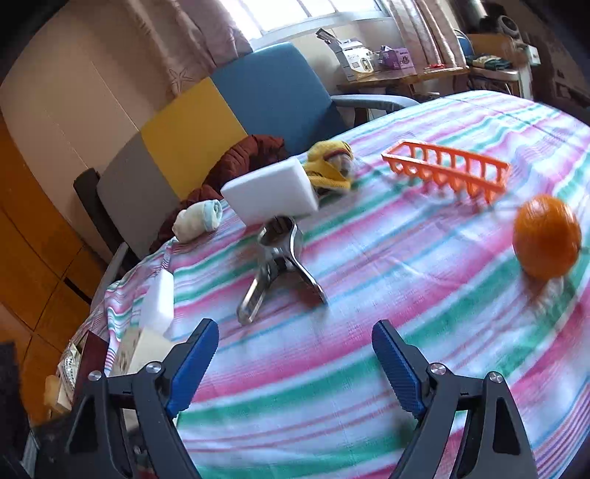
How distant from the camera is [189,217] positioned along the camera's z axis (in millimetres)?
303

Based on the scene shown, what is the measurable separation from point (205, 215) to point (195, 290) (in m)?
0.119

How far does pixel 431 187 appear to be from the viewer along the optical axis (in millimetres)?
179

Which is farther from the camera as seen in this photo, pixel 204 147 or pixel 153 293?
pixel 204 147

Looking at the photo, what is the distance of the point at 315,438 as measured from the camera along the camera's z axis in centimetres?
9.0

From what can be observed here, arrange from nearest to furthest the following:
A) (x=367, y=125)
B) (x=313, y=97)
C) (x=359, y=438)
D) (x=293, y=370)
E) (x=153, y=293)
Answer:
1. (x=359, y=438)
2. (x=293, y=370)
3. (x=153, y=293)
4. (x=367, y=125)
5. (x=313, y=97)

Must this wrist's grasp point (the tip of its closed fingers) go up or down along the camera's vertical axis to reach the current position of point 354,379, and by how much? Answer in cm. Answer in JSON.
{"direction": "down", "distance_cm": 2.8}

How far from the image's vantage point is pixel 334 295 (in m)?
0.153

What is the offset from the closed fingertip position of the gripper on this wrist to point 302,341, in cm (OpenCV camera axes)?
(0.5, 1.6, 0.9)

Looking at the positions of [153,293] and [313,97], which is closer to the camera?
[153,293]

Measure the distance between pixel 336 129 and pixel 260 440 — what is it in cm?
95.0

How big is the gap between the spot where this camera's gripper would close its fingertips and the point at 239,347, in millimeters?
56

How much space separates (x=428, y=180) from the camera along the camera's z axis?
18.6 centimetres

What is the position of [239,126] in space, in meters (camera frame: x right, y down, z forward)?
(-0.206, -0.498, 0.737)

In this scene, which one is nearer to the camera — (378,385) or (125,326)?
(378,385)

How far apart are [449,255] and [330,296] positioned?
89mm

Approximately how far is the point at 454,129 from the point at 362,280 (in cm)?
28.6

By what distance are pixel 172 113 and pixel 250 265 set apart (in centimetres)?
87.2

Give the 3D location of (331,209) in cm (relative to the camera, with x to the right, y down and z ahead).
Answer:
(3.8, -5.0, 22.5)

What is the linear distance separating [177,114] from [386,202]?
901 millimetres

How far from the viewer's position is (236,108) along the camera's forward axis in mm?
707

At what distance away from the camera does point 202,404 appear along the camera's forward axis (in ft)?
0.427

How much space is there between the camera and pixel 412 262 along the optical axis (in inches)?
5.53

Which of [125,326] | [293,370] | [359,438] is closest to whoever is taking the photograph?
[359,438]

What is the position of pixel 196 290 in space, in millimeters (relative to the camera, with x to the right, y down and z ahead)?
(-106, 35, 231)

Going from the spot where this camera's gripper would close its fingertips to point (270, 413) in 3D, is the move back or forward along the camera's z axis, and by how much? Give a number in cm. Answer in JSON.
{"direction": "back", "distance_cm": 1.9}

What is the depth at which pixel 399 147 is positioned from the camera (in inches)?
8.60
